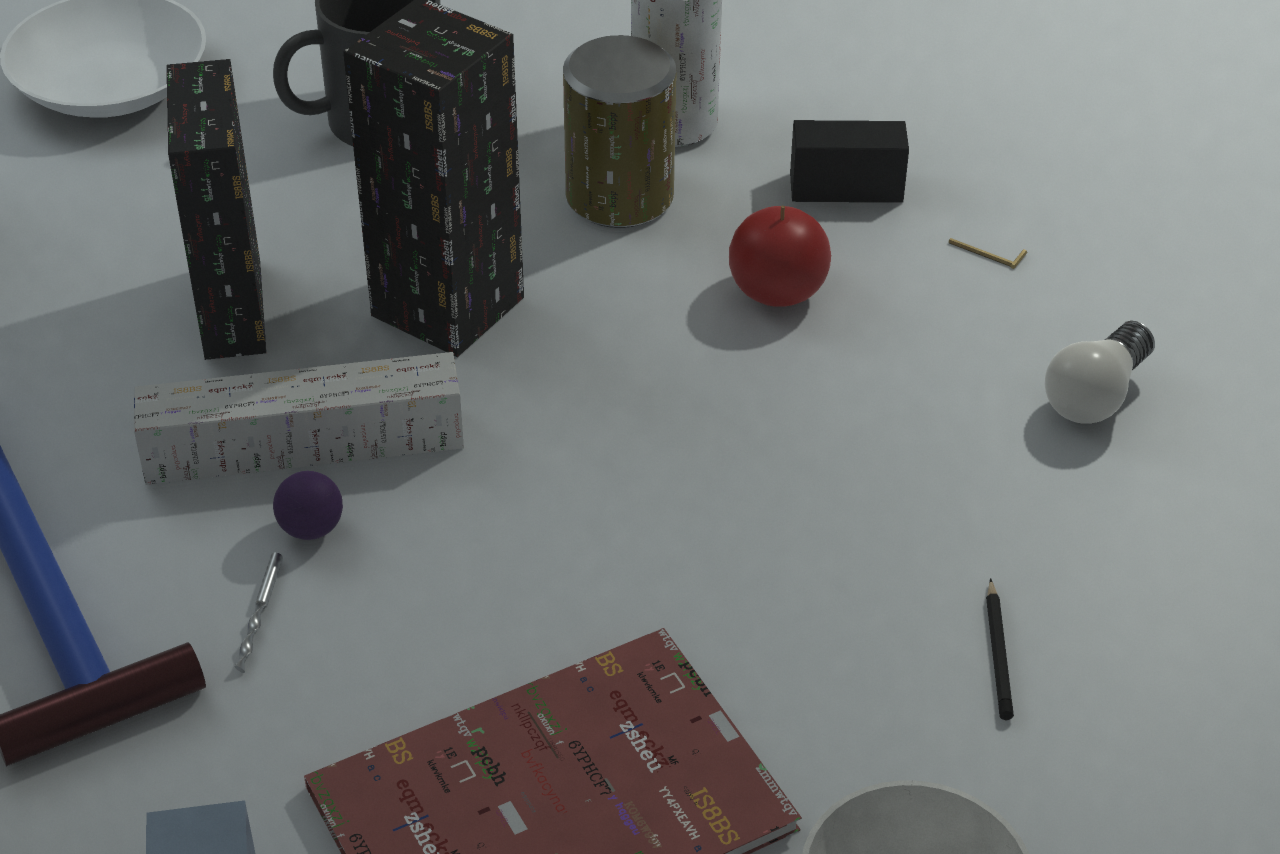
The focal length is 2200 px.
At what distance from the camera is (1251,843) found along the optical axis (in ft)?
3.684

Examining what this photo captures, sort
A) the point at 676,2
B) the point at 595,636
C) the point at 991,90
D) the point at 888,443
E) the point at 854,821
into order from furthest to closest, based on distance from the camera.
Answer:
1. the point at 991,90
2. the point at 676,2
3. the point at 888,443
4. the point at 595,636
5. the point at 854,821

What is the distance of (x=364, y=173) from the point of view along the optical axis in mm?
1330

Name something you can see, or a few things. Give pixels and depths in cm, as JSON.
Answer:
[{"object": "pencil", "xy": [999, 654], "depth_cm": 120.4}, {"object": "box", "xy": [215, 207], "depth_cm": 130.3}]

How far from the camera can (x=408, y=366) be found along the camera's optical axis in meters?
1.313

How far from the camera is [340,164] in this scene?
153.1 centimetres

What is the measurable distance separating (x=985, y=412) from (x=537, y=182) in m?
0.365

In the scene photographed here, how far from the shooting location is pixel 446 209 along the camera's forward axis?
4.279 feet

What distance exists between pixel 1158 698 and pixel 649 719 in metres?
0.278

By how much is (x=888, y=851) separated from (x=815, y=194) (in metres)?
0.541

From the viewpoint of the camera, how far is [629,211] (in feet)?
4.816

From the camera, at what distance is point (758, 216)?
139.9cm

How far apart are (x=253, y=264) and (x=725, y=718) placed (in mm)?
419

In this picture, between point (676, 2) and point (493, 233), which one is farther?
point (676, 2)

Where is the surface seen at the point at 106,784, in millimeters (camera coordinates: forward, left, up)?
(1146, 278, -187)

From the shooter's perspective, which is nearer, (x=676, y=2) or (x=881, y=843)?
(x=881, y=843)

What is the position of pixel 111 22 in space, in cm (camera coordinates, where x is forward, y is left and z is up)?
(162.6, 39.1, 30.0)

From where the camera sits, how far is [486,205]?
1341 mm
